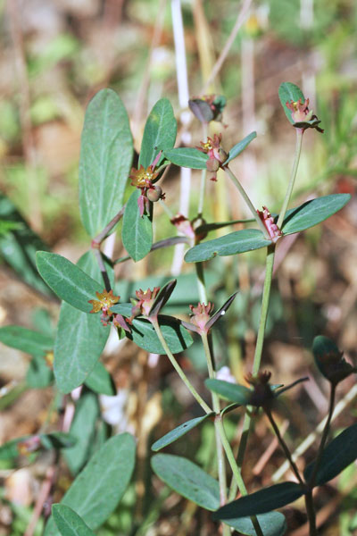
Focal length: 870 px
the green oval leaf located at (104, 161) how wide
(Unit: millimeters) 13 mm
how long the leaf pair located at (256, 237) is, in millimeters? 40 mm
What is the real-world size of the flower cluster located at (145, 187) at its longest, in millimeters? 11 mm
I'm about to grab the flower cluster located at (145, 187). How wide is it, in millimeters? 6 mm
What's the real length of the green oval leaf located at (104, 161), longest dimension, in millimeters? 41 mm
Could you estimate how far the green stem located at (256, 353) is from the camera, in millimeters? 200 mm
